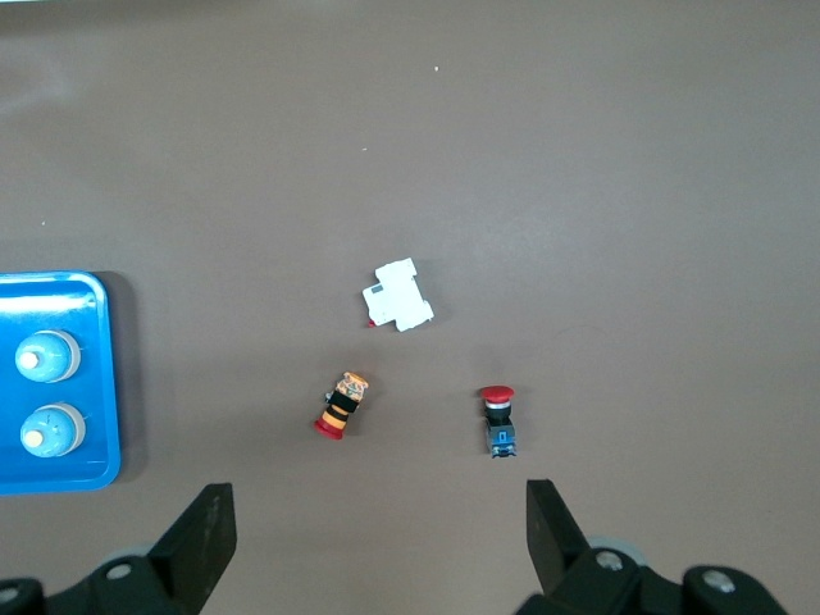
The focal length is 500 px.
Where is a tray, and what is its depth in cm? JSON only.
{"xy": [67, 301], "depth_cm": 60.3}
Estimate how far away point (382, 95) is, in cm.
58.8
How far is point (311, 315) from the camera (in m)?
0.603
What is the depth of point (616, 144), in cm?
58.8
